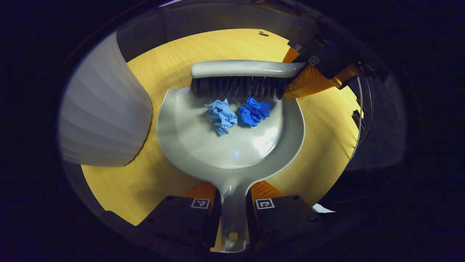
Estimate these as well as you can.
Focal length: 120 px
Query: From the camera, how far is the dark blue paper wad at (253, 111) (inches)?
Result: about 5.5 in
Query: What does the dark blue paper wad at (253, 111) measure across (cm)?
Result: about 3.9 cm
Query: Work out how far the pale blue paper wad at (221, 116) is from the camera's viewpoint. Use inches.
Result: about 5.3 in
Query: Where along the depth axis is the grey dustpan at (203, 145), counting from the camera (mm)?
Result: about 147 mm
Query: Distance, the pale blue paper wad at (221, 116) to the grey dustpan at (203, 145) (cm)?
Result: about 4.9 cm
